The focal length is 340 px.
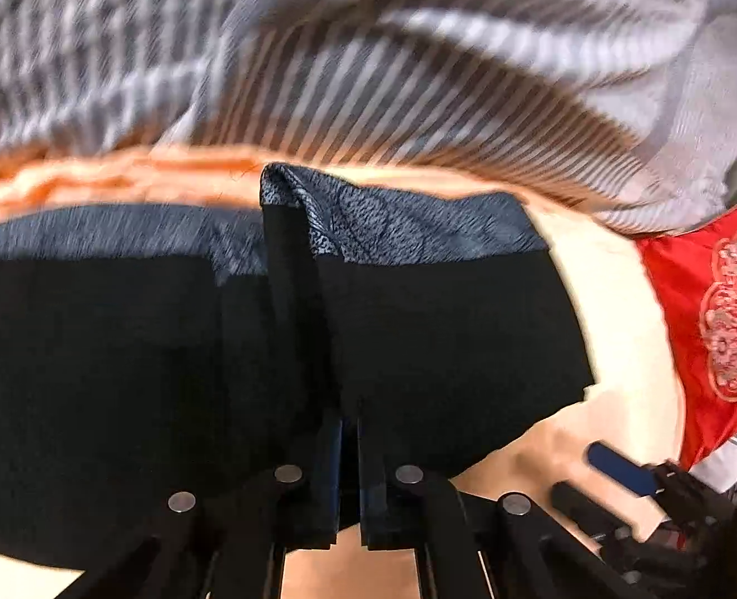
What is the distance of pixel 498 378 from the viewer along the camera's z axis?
0.608 ft

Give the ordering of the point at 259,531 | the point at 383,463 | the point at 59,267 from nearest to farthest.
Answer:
the point at 259,531 < the point at 383,463 < the point at 59,267

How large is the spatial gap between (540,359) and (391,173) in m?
0.172

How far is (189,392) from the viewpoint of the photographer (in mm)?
128

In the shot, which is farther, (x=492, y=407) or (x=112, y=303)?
(x=492, y=407)

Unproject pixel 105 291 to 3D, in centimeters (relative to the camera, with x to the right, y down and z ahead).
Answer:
(-12.8, -0.5, 13.1)

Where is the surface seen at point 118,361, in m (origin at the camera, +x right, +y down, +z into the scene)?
(-0.110, 0.027, 0.121)

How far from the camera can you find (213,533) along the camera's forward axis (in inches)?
2.26

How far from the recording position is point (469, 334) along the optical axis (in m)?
0.189

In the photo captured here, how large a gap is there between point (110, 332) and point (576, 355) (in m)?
0.300

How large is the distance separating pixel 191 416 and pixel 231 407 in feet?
0.060

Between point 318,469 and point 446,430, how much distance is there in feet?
0.336

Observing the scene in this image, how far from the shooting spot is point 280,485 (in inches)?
2.83

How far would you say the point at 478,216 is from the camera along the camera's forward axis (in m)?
0.235

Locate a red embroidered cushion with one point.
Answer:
(725, 321)

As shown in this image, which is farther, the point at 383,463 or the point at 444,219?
the point at 444,219

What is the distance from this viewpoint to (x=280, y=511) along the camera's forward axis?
0.211ft

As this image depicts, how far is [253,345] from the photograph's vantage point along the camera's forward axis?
14.7cm
